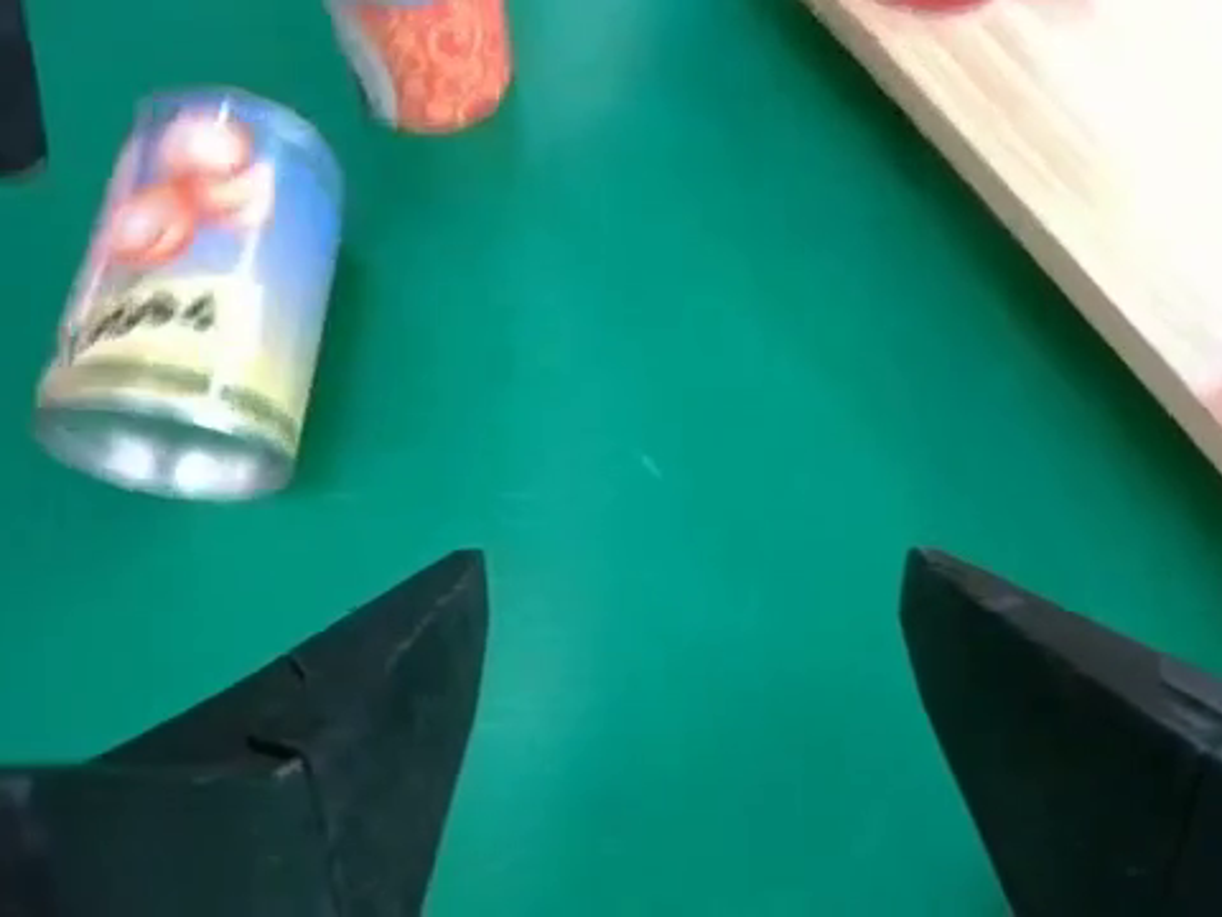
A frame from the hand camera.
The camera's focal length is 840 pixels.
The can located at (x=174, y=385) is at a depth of 0.208 m.
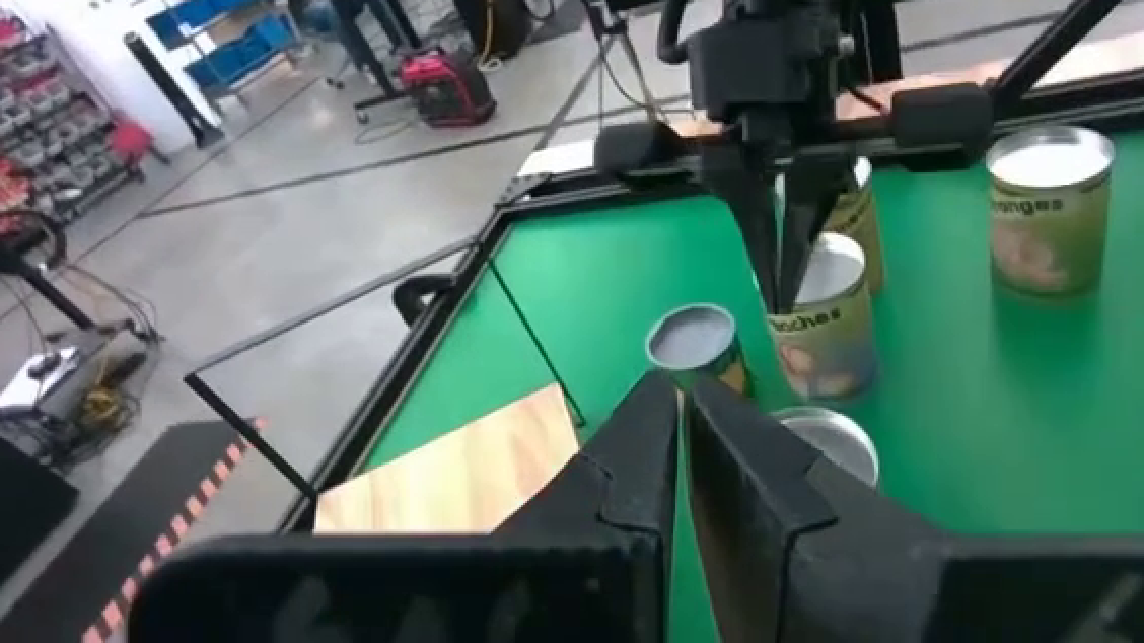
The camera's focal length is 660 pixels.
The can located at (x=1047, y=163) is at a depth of 0.406 m.
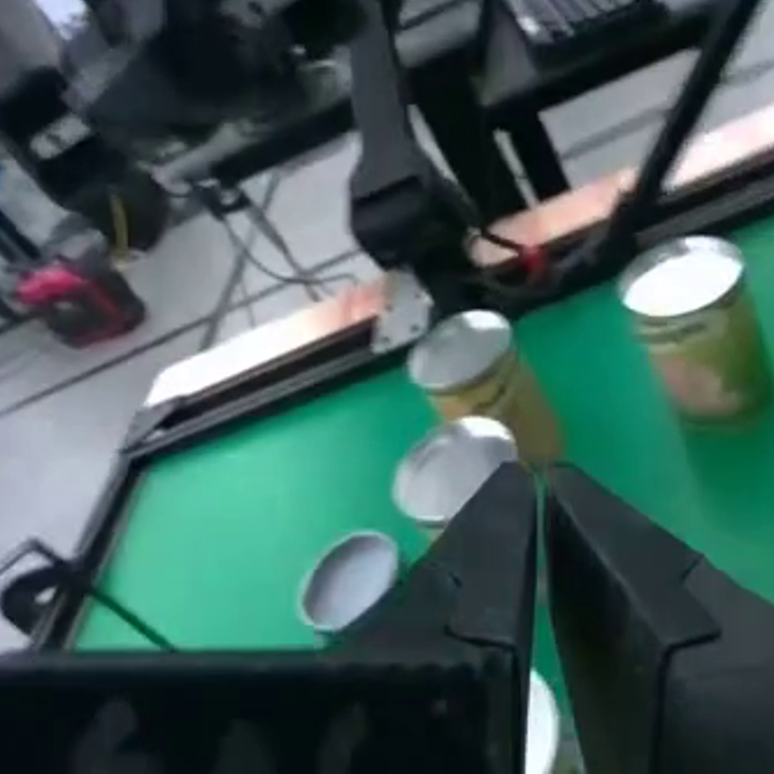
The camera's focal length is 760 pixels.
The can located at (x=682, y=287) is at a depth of 0.419 m.
